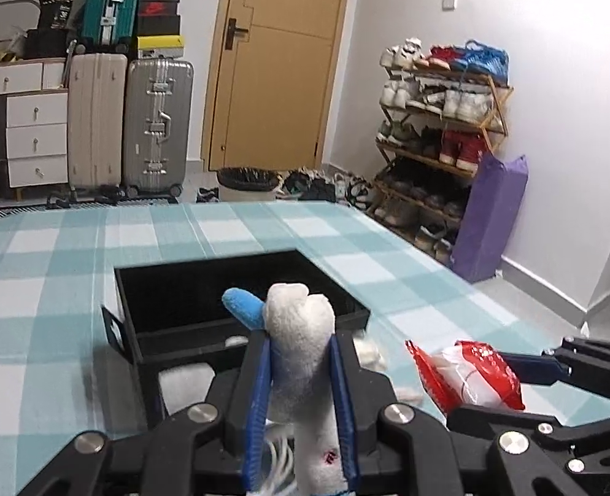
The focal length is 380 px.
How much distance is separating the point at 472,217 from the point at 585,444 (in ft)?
4.80

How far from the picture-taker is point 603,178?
112.3 centimetres

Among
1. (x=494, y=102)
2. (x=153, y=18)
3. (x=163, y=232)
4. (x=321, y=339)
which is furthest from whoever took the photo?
(x=153, y=18)

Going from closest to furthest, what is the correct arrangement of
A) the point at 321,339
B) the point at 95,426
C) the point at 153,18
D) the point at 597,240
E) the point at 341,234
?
1. the point at 321,339
2. the point at 95,426
3. the point at 341,234
4. the point at 597,240
5. the point at 153,18

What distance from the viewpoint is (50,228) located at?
1.539 feet

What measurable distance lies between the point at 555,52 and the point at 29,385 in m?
1.86

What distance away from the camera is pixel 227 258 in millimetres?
327

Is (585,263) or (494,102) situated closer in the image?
(585,263)

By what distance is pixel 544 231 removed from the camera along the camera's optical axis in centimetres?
139.6

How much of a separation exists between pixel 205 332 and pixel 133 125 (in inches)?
67.04

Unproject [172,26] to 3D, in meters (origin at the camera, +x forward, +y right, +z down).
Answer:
(1.656, -0.697, -1.166)

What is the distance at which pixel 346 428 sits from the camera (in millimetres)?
77

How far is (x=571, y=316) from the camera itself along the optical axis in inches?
50.92

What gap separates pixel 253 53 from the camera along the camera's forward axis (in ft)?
7.42

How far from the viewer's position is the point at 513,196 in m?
1.41

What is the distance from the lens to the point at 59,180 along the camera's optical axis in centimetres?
162.4

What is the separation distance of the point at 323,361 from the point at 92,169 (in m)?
1.96

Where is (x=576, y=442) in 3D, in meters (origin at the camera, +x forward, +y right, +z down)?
(0.113, 0.115, 0.083)

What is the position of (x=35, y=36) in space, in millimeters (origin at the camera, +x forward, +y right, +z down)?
(1273, -1316, -1030)

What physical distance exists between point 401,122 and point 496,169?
0.71m

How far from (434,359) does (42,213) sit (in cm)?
60.5

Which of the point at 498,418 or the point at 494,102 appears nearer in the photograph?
the point at 498,418

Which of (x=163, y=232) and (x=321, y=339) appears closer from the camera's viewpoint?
(x=321, y=339)
